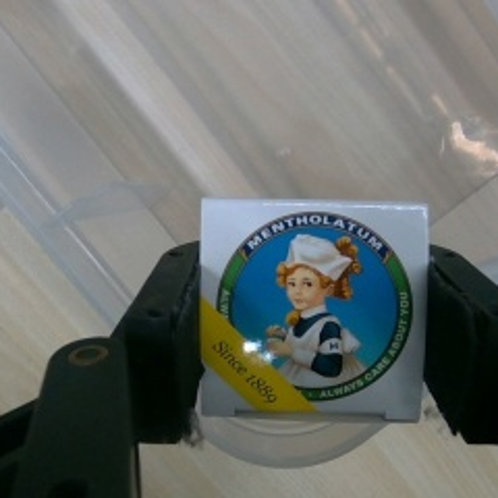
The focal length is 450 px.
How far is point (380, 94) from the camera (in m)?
0.215
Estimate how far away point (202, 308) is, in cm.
9.0
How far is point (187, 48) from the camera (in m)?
0.209
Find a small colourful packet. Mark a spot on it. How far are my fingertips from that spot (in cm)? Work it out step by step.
Where the fingertips would meet: at (304, 274), depth ≈ 11.2 cm
Small colourful packet: at (314, 277), depth ≈ 8.8 cm
Ahead = object depth − fingertip depth = 8.8 − 11.2 = -2.4 cm
Right of the fingertips ≈ 0.0 cm
Down from the fingertips ≈ -0.1 cm
Total distance = √(ahead² + right² + down²) = √((-2.4)² + 0.0² + (-0.1)²) = 2.4 cm
